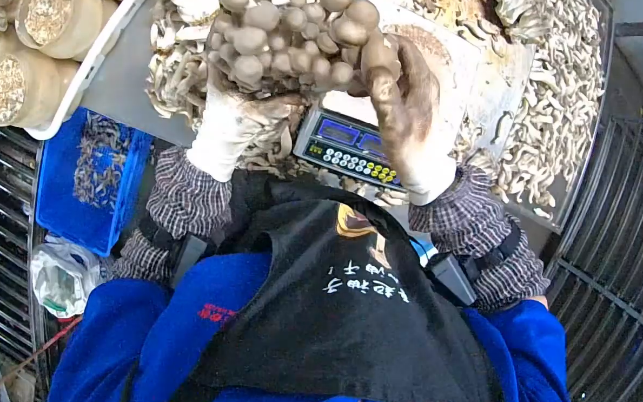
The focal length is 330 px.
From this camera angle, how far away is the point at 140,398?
16.6 cm

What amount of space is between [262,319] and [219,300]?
0.05 metres

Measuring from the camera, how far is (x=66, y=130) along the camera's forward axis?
3.440 feet

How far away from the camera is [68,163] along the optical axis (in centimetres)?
118.0

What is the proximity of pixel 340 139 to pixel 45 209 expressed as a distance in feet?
4.30

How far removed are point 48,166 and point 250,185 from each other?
3.528ft

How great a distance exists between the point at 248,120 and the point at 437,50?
36.6cm

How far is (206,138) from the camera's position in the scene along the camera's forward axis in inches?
13.14

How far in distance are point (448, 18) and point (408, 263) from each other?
0.52m

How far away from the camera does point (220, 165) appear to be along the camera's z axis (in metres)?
0.36

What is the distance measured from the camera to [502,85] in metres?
0.64

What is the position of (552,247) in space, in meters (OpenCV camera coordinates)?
(1.644, 0.362, 1.912)

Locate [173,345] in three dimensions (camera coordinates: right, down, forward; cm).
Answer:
(-10.5, 10.9, 21.0)

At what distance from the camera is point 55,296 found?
3.328 feet

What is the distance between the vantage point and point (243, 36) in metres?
0.21

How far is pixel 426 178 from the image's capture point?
300mm

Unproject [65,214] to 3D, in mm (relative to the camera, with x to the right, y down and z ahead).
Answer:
(-1172, 91, 1199)
